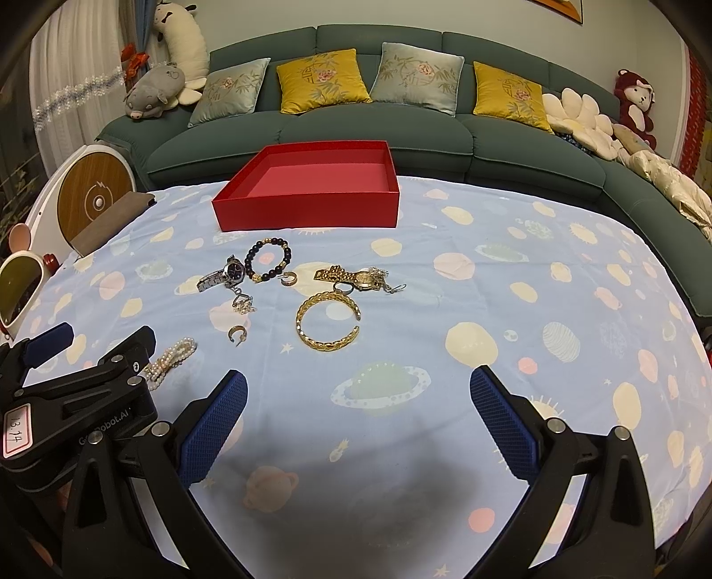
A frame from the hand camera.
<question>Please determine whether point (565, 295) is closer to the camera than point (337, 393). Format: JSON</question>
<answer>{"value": false}</answer>
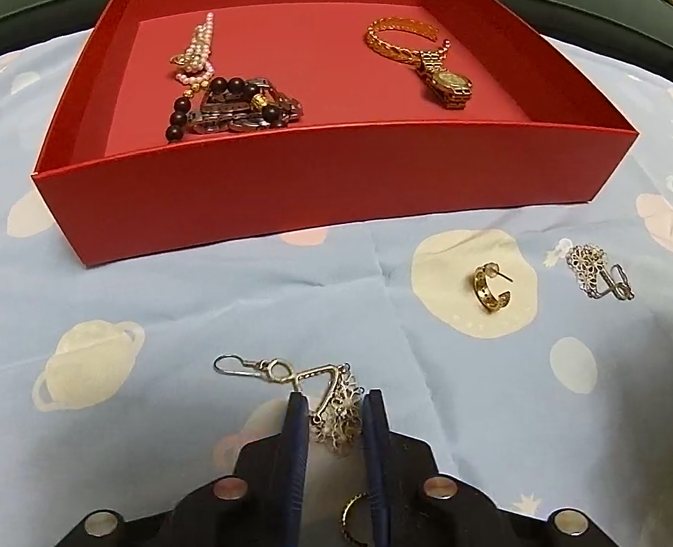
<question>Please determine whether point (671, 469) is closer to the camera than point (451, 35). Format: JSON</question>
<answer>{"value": true}</answer>
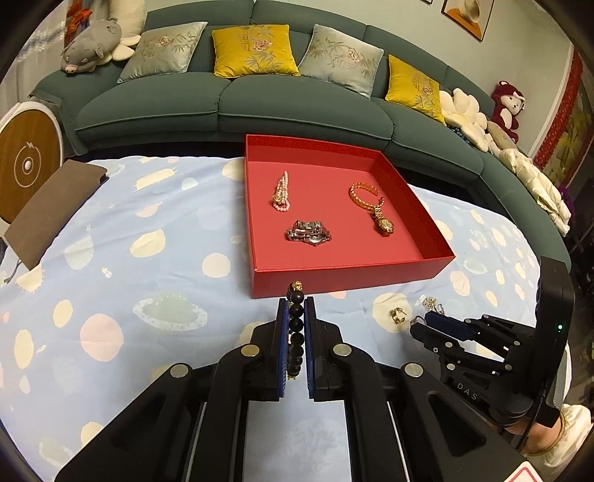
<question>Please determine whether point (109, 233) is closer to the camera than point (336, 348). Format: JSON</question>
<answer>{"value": false}</answer>
